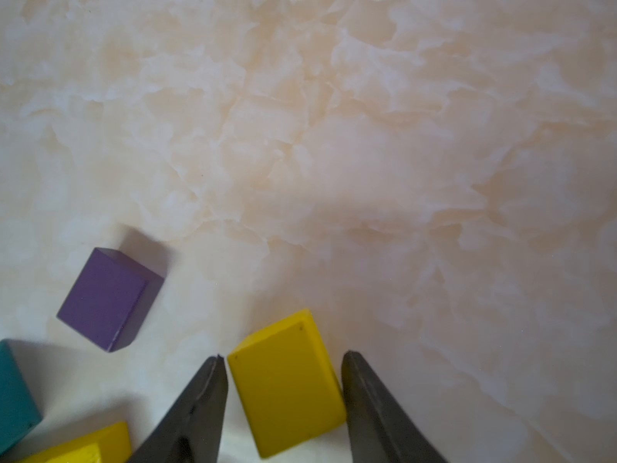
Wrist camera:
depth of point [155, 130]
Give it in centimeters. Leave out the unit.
12.7

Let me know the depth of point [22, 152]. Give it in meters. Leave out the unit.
0.125

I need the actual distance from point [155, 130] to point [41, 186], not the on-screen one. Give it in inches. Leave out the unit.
2.6

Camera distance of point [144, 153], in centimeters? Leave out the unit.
12.5

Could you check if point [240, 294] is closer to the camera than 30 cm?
yep

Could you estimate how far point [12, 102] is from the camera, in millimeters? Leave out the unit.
129

